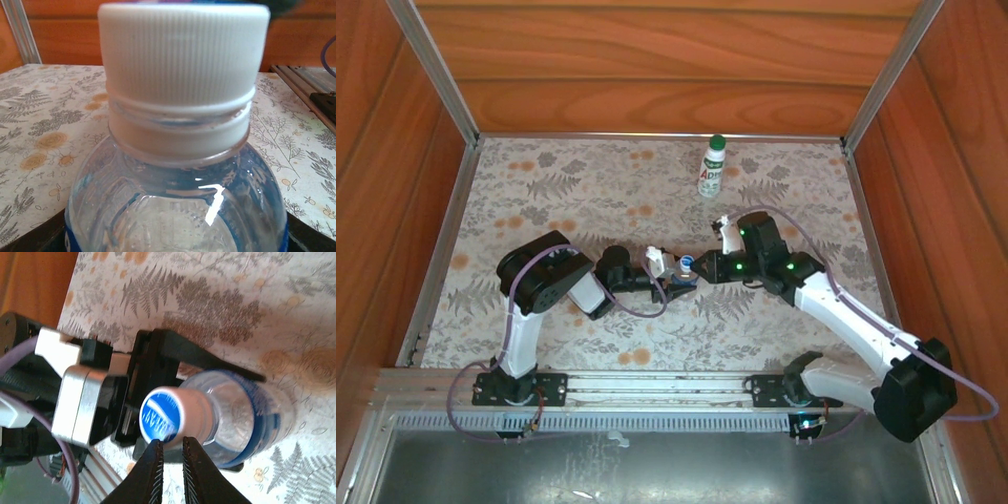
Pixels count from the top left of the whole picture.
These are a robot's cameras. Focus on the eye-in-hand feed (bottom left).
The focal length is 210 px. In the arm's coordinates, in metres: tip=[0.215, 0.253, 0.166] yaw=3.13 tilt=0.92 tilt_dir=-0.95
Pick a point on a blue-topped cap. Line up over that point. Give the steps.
Blue-topped cap: at (160, 420)
Going straight down, the gripper lands at: (172, 448)
Offset right in the picture ≈ -0.002 m
Offset up in the picture ≈ 0.013 m
Picture right, in the arm's axes = (cos(yaw), sin(yaw)) = (cos(3.13), sin(3.13)) = (-1.000, 0.012)
Picture up, in the arm's axes = (-sin(yaw), cos(yaw)) = (-0.012, -1.000)
Move = offset right × picture right + offset up × picture up = -0.002 × (-1.000, 0.012) + 0.013 × (-0.012, -1.000) = (0.002, -0.013) m
Target = tip + move = (0.215, 0.253) + (0.002, -0.013) = (0.217, 0.240) m
Distance to move = √(0.002² + (-0.013)²) = 0.013 m
Lined up already (within 0.02 m)? 0.013 < 0.02, so yes
